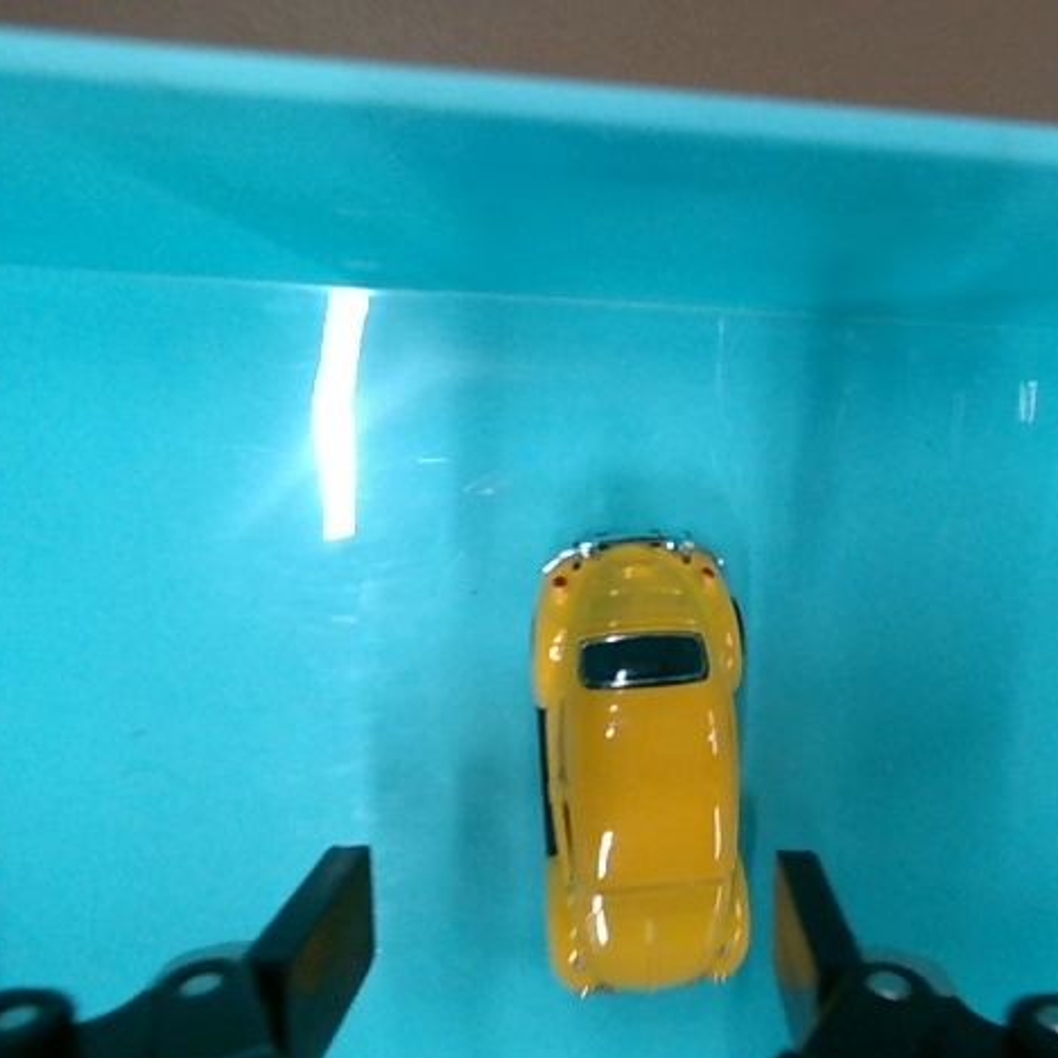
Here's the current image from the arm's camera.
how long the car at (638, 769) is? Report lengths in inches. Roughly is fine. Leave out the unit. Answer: 4
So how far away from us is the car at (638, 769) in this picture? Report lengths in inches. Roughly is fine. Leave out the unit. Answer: 7
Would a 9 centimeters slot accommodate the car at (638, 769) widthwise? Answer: Yes.
